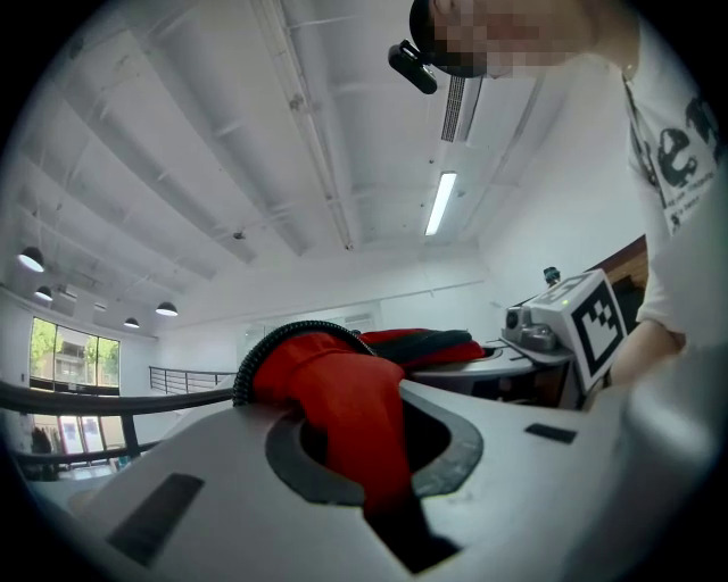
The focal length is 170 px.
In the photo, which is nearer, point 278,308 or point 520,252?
point 520,252

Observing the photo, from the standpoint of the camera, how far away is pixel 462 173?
6.758 feet

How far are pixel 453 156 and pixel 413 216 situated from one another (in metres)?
1.408

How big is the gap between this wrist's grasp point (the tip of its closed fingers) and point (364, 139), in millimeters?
2576

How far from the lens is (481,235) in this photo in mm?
3413

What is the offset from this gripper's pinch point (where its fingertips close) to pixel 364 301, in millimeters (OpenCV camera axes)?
(-58, 147, 3389)

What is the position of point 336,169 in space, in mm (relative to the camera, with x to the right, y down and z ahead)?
(-401, -1593, 1939)

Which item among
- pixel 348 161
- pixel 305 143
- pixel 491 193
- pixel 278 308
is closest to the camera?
pixel 305 143

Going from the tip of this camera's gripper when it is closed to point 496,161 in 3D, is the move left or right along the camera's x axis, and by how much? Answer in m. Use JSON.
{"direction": "right", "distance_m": 1.897}

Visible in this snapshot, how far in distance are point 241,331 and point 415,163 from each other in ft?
17.495

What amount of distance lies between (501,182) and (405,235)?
2144mm

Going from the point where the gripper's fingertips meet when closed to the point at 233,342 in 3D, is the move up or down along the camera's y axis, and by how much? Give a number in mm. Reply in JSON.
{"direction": "down", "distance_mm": 1252}

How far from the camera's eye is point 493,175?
2.029 meters

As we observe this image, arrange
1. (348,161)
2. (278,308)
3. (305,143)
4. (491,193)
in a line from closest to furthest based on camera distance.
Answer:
1. (305,143)
2. (348,161)
3. (491,193)
4. (278,308)

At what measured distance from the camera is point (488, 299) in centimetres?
329.4

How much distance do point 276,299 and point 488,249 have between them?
484.7cm

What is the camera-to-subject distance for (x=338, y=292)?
358.9 cm

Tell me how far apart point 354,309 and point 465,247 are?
10.317ft

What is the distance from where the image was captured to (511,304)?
2.776 meters

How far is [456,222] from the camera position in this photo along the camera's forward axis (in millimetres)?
3087

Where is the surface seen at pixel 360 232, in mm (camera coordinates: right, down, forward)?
(-145, -1239, 3438)

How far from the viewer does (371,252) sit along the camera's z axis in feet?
12.366

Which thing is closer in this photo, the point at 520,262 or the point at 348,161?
the point at 348,161

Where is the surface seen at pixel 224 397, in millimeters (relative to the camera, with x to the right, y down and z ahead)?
(-941, 698, 833)

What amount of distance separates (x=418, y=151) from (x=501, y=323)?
141.90 inches

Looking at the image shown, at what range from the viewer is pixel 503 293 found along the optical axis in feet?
9.795

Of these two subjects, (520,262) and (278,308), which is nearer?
(520,262)
